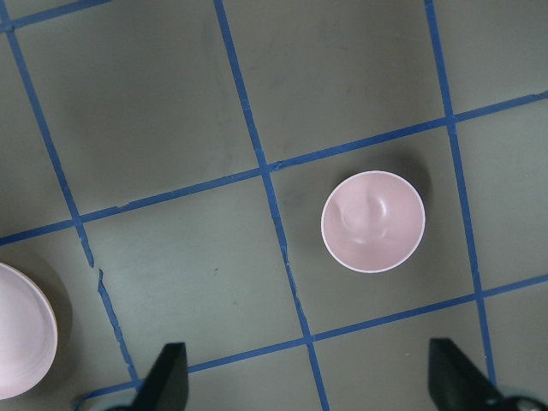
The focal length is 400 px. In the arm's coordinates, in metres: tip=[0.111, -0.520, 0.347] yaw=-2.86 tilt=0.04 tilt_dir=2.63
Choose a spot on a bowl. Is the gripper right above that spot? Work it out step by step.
Bowl: pixel (373, 218)
Spot straight below the gripper: (280, 216)
Offset right in the picture ≈ 0.118 m
Offset up in the picture ≈ -0.005 m
Picture right, in the arm's axes = (cos(yaw), sin(yaw)) = (cos(-2.86), sin(-2.86)) = (-0.961, -0.278)
Picture up, in the arm's axes = (-sin(yaw), cos(yaw)) = (0.278, -0.961)
Move = offset right · picture right + offset up · picture up = 0.118 · (-0.961, -0.278) + (-0.005) · (0.278, -0.961) = (-0.115, -0.028) m
Target = tip + move = (0.111, -0.520) + (-0.115, -0.028) = (-0.004, -0.548) m
Length of the move = √((-0.115)² + (-0.028)²) = 0.118 m
Lined up (within 0.02 m)? 0.118 ≥ 0.02, so no
